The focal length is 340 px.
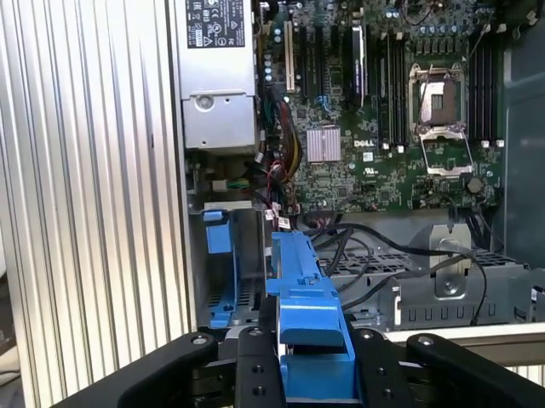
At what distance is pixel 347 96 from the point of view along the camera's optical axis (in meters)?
0.452

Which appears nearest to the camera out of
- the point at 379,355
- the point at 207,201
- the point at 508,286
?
the point at 379,355

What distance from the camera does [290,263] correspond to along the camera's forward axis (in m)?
0.162

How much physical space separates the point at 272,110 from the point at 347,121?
0.351 ft

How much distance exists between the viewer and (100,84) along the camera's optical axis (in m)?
0.473

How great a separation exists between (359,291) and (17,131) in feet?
1.736

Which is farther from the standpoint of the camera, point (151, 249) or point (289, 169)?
point (151, 249)

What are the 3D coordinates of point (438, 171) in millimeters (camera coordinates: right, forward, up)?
(214, 430, 48)

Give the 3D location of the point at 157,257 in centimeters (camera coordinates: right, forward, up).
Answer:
(-17.0, 49.6, -7.1)

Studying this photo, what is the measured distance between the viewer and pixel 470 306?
1.300 ft

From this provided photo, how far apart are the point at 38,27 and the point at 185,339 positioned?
1.790 ft

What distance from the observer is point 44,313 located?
1.644 ft

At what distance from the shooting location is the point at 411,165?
463 mm

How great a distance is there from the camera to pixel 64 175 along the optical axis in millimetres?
493

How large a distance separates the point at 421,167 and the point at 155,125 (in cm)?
37.9

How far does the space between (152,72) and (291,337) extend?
475 millimetres

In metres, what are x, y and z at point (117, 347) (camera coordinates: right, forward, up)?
(-0.232, 0.503, -0.209)

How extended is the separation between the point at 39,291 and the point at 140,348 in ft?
0.573

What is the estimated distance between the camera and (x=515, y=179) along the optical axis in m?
0.447

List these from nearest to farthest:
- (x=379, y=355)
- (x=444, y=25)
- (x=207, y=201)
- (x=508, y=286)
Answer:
(x=379, y=355) < (x=207, y=201) < (x=508, y=286) < (x=444, y=25)

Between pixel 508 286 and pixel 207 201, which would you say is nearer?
pixel 207 201

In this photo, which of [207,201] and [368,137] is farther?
[368,137]

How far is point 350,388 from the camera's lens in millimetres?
95
